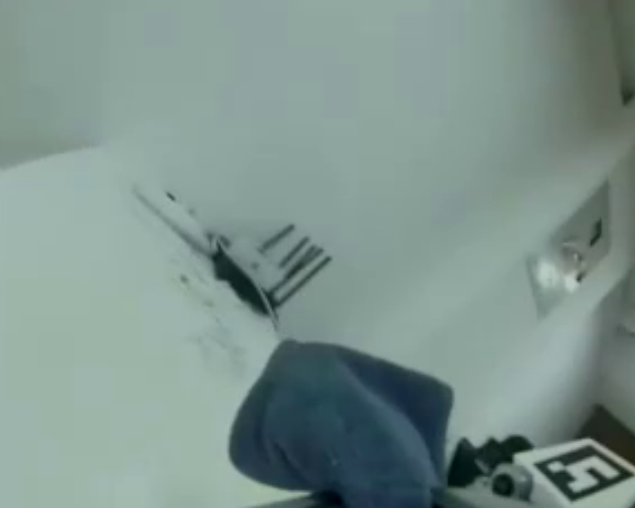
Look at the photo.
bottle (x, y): bottle not found
the spot at 567,210 depth value (m): 1.119
cloth pixel: 342,419
